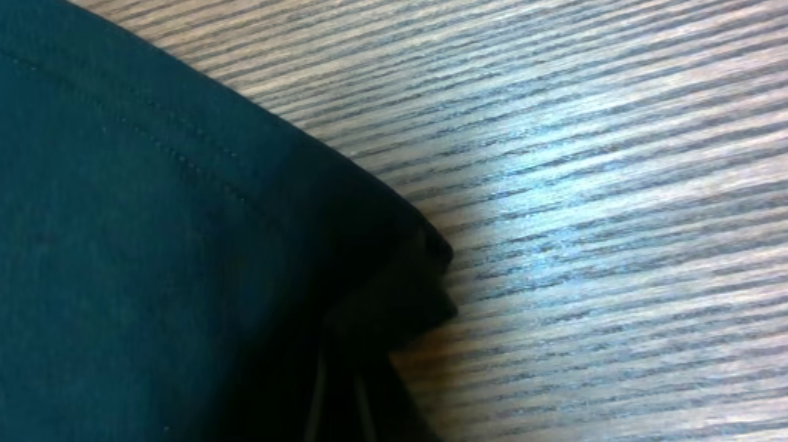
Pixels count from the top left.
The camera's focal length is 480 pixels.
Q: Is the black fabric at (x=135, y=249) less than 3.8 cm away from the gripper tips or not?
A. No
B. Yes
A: A
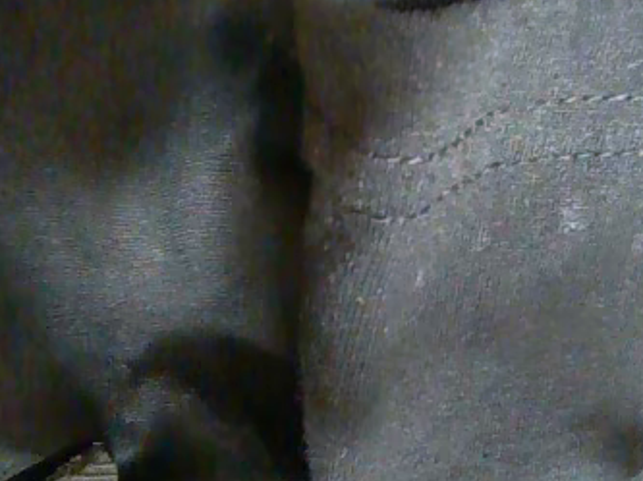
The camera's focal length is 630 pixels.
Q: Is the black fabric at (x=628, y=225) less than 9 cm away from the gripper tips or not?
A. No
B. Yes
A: B
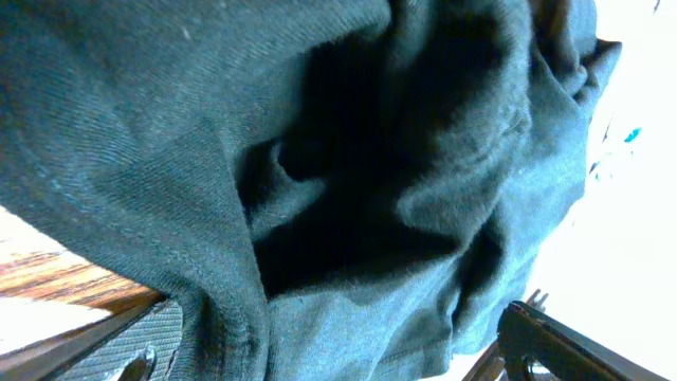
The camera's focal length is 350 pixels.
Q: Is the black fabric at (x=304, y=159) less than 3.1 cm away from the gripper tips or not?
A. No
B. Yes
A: A
